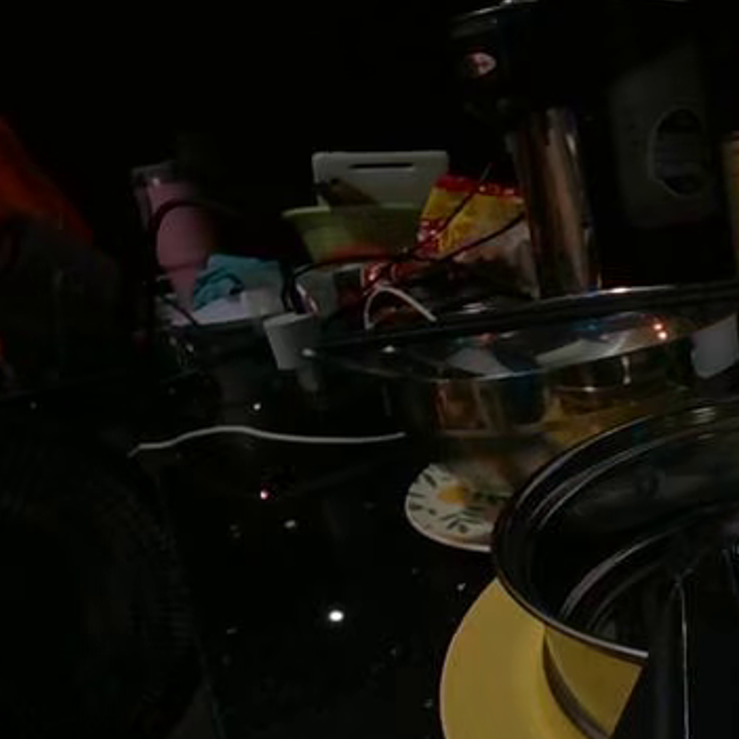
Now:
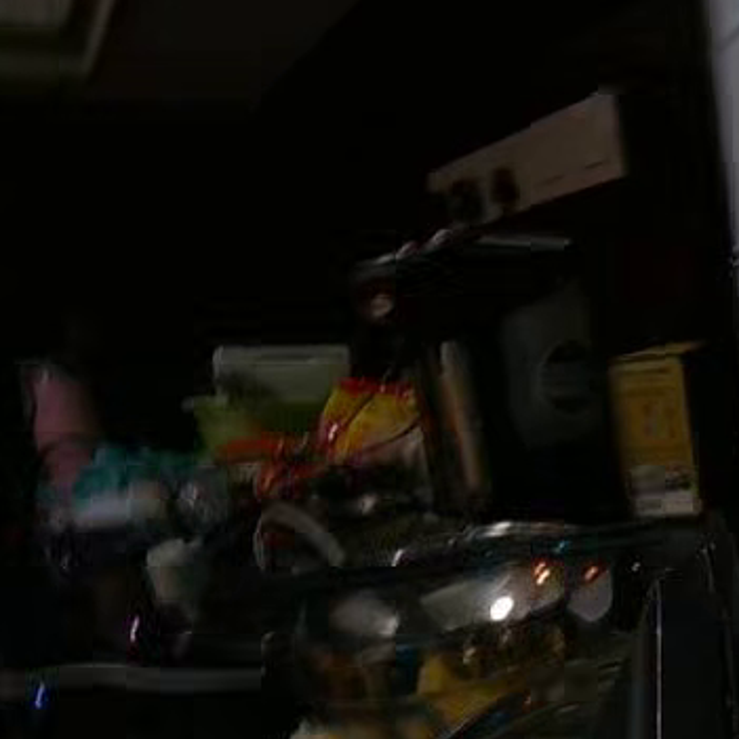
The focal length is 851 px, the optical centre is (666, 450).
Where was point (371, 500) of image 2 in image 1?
[475, 296]
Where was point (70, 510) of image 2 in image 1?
[189, 311]
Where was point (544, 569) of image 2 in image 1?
[659, 327]
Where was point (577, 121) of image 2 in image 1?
out of view
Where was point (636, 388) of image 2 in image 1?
out of view
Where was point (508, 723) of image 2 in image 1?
[636, 446]
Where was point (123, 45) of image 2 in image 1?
out of view
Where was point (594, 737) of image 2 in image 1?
on the gripper
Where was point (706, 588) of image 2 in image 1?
on the gripper
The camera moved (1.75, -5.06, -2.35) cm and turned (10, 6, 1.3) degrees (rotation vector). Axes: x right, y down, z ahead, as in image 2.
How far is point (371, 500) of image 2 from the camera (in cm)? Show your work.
In image 1: (475, 296)
Lens distortion: small
Corrected for the turn = (475, 296) rotated by (-10, -6, -1.3) degrees = (381, 449)
Disparity in y = 449 - 500 = -51 px
Pixels from centre = 449 - 450 = -1 px
Depth = (focal length · move down - pixels from centre · move ahead) / disparity = (851 · (-5.06) - (-1) · (-2.35)) / (-51) = (-4306.06 - 2.35) / (-51) = -4308.41 / (-51) = 84.5 cm
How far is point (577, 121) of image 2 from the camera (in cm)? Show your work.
In image 1: out of view, so can't triangulate
Depth ≈ 84.0 cm
